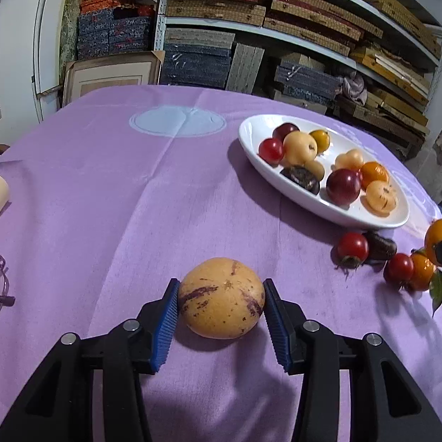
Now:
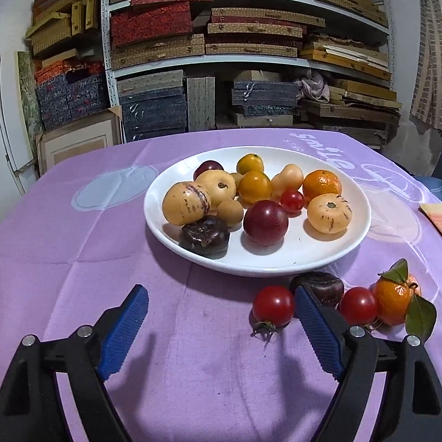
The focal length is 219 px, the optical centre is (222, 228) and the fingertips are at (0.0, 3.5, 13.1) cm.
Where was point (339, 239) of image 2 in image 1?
[387, 218]
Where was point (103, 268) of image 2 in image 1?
[186, 190]
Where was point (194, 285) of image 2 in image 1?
[286, 221]
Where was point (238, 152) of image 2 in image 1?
[308, 125]
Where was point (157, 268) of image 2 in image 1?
[249, 200]
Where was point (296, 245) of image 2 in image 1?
[358, 211]
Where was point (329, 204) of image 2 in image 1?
[384, 189]
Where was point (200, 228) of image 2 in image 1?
[299, 174]
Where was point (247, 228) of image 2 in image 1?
[331, 186]
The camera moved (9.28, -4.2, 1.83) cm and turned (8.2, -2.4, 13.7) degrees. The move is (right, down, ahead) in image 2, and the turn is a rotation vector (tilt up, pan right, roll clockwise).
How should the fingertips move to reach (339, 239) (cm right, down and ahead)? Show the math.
Same point in image 1: (387, 218)
Lens distortion: too large to triangulate
Depth by eye ~ 19.5 cm
Right of the camera ~ 11.6 cm
Down from the camera ~ 1.1 cm
From the fingertips = (right, down, depth) - fingertips = (11.6, 1.1, 19.5) - (0.0, 3.5, 13.1) = (11.6, -2.4, 6.4) cm
Is that point where the fingertips would close? no
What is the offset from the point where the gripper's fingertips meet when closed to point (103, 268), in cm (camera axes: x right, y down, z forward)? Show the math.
Same point in image 1: (186, 190)
Lens distortion: too large to triangulate
Depth by eye ~ 19.7 cm
Right of the camera ~ -12.1 cm
Down from the camera ~ 4.1 cm
From the fingertips = (right, down, depth) - fingertips = (-12.1, 4.1, 19.7) - (0.0, 3.5, 13.1) = (-12.1, 0.6, 6.6) cm
Is that point where the fingertips would close? no
